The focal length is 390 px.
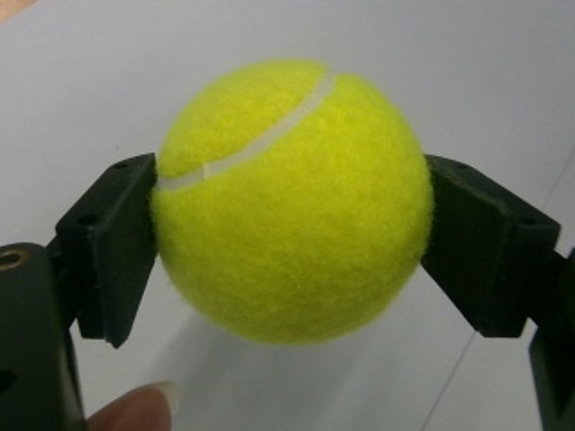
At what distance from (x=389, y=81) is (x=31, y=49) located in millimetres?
205

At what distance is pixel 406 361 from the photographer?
0.174 m

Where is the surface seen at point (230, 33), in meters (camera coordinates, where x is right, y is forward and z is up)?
(-0.034, 0.233, 0.110)

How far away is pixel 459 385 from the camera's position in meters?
0.174

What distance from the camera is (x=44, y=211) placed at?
17.3 cm

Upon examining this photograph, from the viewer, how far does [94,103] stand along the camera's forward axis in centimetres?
19.9

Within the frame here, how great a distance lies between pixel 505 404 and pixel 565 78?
0.207m

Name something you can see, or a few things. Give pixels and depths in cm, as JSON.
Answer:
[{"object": "tennis ball", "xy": [293, 203], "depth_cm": 6.3}]

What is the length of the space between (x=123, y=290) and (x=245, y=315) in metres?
0.026

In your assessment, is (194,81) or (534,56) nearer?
(194,81)

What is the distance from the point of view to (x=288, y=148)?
0.063 meters

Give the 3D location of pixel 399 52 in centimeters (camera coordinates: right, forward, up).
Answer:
(6.9, 24.7, 10.1)

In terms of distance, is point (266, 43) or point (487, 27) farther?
point (487, 27)

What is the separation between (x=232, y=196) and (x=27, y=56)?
21.3 centimetres

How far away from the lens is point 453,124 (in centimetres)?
23.1

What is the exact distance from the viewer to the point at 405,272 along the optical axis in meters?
0.076

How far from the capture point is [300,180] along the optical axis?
0.206ft

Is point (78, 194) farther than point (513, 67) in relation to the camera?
No
